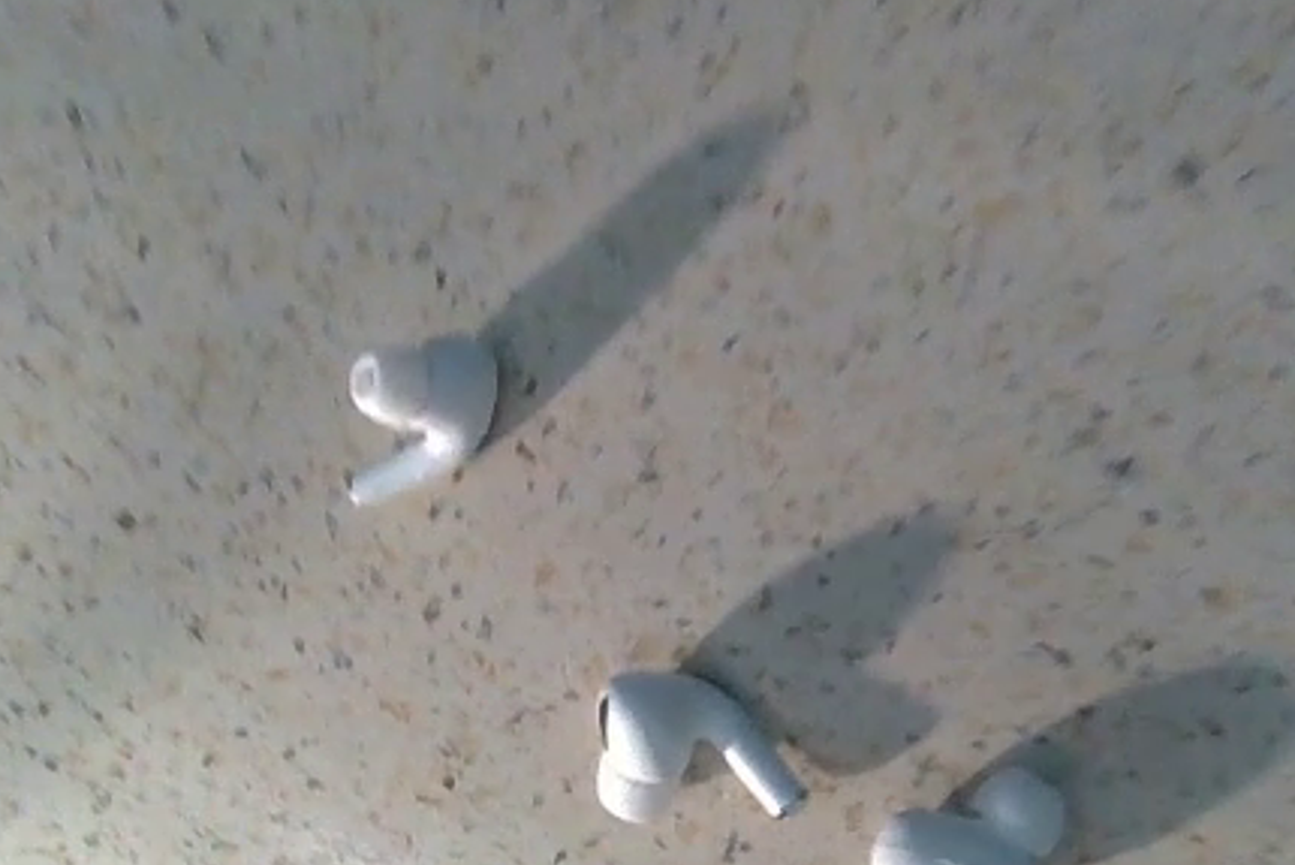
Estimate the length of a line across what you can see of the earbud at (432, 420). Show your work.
Real span: about 1.8 cm
Endpoints: (371, 420), (492, 420)
Apparent span = 492 - 371 = 121 px
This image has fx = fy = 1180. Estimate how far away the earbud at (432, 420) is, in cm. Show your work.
Distance = focal length * real span / apparent span = 1180 * 1.8 / 121 = 17.6 cm
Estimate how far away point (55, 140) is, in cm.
21.3
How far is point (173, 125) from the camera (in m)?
0.206
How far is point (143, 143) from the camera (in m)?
0.208
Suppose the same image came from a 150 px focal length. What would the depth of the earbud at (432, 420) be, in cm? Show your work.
Distance = focal length * real span / apparent span = 150 * 1.8 / 121 = 2.2 cm
